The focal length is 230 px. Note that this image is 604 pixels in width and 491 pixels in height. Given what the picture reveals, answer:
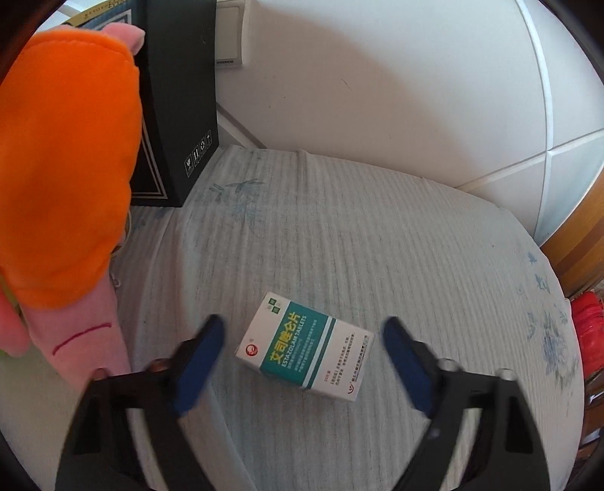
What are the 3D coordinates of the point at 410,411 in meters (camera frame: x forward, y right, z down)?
(0.113, 0.071, 0.100)

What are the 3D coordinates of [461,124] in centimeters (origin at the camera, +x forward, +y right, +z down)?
(20.5, 20.2, -16.5)

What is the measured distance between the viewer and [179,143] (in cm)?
15.6

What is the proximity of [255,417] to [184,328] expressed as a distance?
0.068 metres

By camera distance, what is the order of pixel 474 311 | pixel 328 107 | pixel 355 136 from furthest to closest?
1. pixel 355 136
2. pixel 328 107
3. pixel 474 311

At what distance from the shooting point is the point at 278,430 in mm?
102

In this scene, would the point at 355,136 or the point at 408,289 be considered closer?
the point at 408,289

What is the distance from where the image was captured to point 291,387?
11.8cm

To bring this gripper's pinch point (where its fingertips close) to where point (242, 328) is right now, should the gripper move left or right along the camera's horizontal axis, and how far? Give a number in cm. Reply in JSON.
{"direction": "left", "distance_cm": 3.7}

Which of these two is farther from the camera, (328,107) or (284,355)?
(328,107)

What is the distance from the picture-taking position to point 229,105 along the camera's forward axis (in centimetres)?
21.3

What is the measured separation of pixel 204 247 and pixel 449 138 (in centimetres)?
30.6

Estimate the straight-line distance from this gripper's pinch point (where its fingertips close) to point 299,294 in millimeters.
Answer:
26

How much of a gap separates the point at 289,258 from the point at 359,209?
0.086 meters

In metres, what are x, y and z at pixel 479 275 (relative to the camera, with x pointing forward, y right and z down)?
(0.185, 0.180, 0.020)

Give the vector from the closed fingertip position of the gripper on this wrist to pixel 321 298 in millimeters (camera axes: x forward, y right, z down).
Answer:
(23, 12, -8)

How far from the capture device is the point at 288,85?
0.646ft

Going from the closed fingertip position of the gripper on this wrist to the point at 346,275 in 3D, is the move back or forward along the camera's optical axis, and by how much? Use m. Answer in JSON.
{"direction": "forward", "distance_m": 0.036}

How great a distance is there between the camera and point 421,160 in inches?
10.27

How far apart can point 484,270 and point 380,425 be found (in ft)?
0.620

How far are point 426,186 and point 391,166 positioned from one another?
5.3 cm

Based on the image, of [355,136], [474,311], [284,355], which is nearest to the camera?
[284,355]

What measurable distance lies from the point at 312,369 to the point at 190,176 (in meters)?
0.190

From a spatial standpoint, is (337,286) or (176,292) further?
(337,286)

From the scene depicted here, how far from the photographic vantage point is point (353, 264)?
0.560ft

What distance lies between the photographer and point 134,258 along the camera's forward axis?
5.90 inches

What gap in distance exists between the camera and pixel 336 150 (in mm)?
262
